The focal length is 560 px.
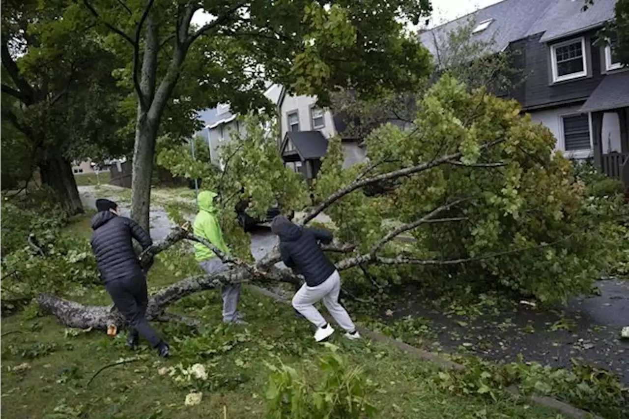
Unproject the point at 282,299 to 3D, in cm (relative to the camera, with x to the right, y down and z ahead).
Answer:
(-50, 140, 882)

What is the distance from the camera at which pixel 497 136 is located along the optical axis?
8.08 m

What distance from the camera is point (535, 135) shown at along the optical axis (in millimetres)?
7918

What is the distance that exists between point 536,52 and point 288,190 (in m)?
18.4

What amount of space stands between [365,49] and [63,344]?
6.15 metres

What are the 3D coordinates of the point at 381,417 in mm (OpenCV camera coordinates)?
(509, 1574, 4273)

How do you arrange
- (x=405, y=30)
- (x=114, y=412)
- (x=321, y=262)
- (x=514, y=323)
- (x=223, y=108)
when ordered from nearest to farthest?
(x=114, y=412) < (x=321, y=262) < (x=514, y=323) < (x=405, y=30) < (x=223, y=108)

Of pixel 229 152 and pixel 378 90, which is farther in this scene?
pixel 378 90

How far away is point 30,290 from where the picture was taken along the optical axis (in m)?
9.02

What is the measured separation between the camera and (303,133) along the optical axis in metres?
30.1

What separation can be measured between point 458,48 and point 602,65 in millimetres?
5324

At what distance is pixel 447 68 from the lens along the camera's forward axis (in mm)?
21641

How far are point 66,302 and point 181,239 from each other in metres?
2.30

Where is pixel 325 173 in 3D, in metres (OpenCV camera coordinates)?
(0.17, -0.56, 8.81)

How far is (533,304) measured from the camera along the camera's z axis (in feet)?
26.9

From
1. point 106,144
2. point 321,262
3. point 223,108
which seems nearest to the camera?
point 321,262

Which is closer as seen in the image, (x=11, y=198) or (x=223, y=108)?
(x=11, y=198)

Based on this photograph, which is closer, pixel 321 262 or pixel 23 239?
pixel 321 262

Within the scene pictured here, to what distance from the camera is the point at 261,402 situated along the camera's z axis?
15.2ft

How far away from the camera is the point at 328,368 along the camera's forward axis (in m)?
2.71

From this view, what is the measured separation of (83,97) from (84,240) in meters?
6.51

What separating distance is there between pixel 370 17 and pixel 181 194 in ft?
83.9

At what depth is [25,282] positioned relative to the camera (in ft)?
30.2
